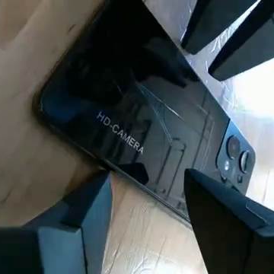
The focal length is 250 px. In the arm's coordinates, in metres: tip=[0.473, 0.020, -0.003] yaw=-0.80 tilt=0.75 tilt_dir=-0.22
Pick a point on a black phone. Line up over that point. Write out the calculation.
Black phone: pixel (138, 144)
Going straight down, the gripper lands at: (142, 177)
Gap right in the picture ≈ -0.003 m
Gap up in the picture ≈ 0.016 m
Picture right, in the arm's axes = (cos(yaw), sin(yaw)) = (cos(-0.80), sin(-0.80)) = (0.697, -0.717)
Picture up, in the arm's axes = (-sin(yaw), cos(yaw)) = (0.717, 0.697)
Move = gap right · picture right + gap up · picture up = -0.003 · (0.697, -0.717) + 0.016 · (0.717, 0.697) = (0.009, 0.013) m
New position = tip + move = (0.473, 0.020) + (0.009, 0.013) = (0.482, 0.033) m
Distance to move = √(0.009² + 0.013²) = 0.016 m
Lined up to begin with (within 0.02 m)? 0.016 < 0.02, so yes
